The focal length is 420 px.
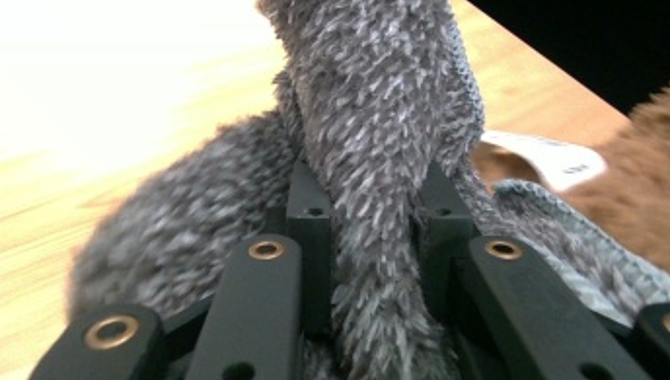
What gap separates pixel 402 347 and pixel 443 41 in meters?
0.072

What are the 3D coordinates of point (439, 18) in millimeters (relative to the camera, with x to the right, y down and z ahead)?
(26, -42, 104)

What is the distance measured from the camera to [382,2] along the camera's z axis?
0.324 ft

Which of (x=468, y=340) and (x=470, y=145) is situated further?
(x=470, y=145)

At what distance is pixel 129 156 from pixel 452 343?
229 millimetres

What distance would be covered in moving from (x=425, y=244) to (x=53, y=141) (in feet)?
0.801

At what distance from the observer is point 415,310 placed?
80 mm

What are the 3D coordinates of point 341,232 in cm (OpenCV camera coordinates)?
(0.1, 0.9, 8.7)

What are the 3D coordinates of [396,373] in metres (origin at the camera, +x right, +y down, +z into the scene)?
(0.011, 0.032, 0.074)

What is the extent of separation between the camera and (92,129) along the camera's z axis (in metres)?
0.256

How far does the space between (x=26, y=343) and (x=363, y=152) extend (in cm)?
17.9

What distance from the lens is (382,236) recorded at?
8.5cm

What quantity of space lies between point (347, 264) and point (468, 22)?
475 millimetres

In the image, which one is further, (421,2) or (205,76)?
(205,76)

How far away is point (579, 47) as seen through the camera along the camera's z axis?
58.4 cm

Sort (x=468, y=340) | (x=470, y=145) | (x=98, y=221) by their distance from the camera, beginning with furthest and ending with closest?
(x=98, y=221) > (x=470, y=145) > (x=468, y=340)

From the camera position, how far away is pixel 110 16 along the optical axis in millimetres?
326

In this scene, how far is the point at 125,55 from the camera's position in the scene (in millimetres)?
303

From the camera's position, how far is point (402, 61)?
0.319ft

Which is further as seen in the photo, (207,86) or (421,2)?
(207,86)

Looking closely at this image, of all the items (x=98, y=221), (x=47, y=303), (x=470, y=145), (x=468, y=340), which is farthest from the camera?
(x=98, y=221)

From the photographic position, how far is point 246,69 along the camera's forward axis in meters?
0.329

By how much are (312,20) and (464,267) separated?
66 millimetres
